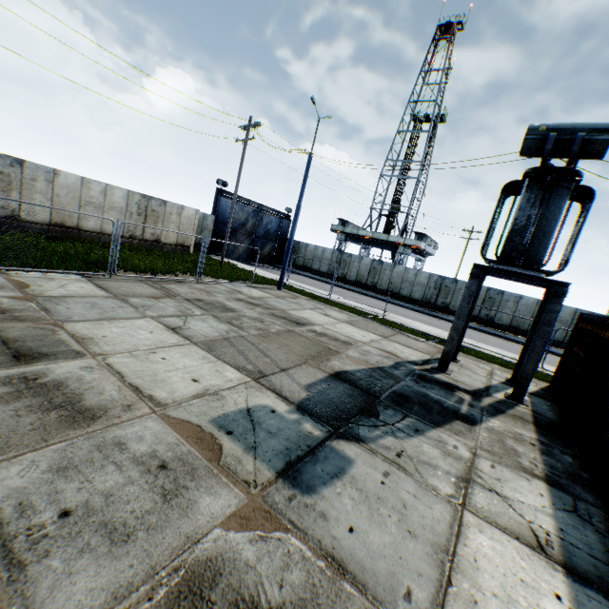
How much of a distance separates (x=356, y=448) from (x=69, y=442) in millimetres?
3837

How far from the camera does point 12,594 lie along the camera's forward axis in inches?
84.7

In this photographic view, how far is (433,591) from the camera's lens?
9.54 feet

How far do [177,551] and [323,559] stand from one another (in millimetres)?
1358

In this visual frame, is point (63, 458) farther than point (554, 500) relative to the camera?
No

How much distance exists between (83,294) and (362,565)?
9485 millimetres

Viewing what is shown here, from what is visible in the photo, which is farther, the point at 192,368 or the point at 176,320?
the point at 176,320

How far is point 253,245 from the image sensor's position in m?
33.2

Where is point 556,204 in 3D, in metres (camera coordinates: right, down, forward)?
(6.87, -2.74, 8.31)

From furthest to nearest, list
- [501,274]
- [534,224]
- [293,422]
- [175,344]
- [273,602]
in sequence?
[501,274] → [534,224] → [175,344] → [293,422] → [273,602]

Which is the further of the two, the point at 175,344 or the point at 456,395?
the point at 456,395

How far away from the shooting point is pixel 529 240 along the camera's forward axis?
28.1ft

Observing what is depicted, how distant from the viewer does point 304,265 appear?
37.2m

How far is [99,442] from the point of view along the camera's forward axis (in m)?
3.66

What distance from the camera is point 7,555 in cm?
236

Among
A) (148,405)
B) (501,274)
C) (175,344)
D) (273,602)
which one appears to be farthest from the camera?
(501,274)

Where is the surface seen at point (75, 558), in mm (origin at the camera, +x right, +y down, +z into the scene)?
(-1847, 2046, 2457)

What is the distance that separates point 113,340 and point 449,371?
9752mm

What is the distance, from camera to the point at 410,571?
10.00 feet

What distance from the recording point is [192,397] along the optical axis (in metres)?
5.08

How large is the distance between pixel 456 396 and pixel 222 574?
7.36m

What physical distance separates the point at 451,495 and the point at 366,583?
2.10 m

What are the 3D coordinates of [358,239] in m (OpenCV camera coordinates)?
(7.83, -9.49, 44.34)
